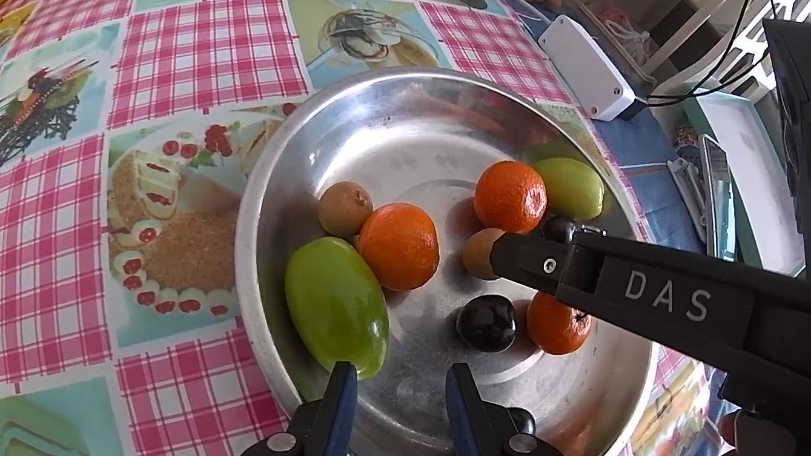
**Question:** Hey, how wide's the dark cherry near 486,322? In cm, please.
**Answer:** 2.7

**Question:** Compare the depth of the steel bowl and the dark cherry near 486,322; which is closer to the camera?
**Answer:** dark cherry

